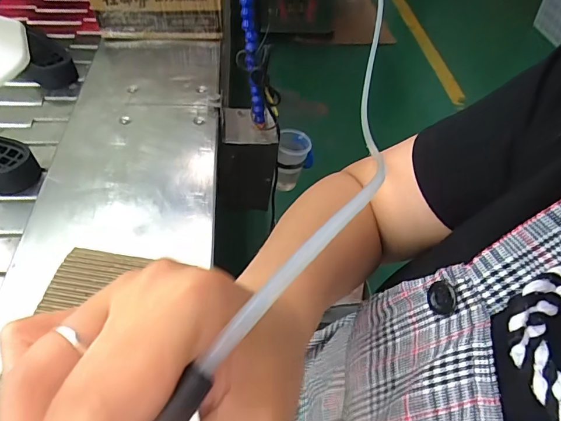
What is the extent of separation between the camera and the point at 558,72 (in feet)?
0.78

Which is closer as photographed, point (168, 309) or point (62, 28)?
point (168, 309)

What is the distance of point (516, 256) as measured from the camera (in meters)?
0.21

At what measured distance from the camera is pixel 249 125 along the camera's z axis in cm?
77.7

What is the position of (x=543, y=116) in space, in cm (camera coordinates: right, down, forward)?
(14.9, -5.3, 23.3)

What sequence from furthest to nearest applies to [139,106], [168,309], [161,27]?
1. [161,27]
2. [139,106]
3. [168,309]

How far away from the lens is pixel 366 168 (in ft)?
1.11

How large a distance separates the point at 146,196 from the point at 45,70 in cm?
40.9

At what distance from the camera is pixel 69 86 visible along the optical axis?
807mm

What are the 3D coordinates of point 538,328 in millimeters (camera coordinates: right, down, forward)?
(114, 52, 182)

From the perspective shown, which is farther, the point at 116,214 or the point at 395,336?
the point at 116,214

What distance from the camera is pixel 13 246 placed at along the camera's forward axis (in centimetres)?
56.7

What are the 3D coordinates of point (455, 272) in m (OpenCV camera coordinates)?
(0.099, 0.035, 0.233)

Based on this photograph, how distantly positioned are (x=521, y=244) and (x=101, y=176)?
56.0 cm

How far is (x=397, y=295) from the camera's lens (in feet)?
0.87

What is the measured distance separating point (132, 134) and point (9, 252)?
0.25 metres

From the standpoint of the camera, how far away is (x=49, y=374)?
12.2 centimetres

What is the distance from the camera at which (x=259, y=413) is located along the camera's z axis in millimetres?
130

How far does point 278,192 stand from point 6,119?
53.4 centimetres

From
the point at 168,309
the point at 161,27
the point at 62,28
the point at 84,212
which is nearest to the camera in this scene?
the point at 168,309

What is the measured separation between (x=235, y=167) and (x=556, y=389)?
66.7cm

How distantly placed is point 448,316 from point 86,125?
0.64 meters

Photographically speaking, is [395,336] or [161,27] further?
[161,27]
